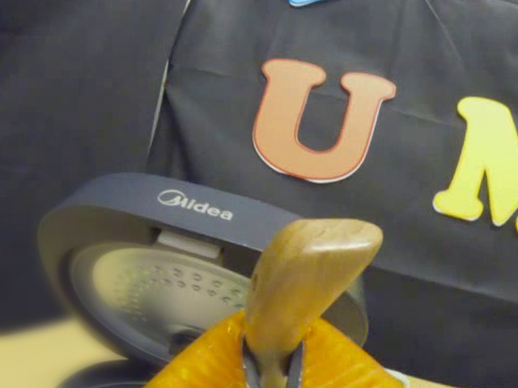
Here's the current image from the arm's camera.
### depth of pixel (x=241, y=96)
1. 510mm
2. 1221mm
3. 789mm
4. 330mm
3.

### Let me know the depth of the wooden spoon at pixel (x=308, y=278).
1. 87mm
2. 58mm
1.

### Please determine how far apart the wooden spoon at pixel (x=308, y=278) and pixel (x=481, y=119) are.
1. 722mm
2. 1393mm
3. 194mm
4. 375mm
1.

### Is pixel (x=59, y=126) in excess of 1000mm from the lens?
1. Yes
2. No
2.

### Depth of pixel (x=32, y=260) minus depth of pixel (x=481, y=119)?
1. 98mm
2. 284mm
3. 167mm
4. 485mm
2.

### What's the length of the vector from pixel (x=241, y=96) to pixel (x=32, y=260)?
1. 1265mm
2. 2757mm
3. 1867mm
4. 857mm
4.

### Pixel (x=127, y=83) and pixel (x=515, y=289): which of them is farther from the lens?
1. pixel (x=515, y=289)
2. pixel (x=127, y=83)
2.

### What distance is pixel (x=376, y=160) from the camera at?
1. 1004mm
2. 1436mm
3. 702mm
3.

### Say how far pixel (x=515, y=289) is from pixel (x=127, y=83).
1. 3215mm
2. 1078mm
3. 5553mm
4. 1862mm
2.

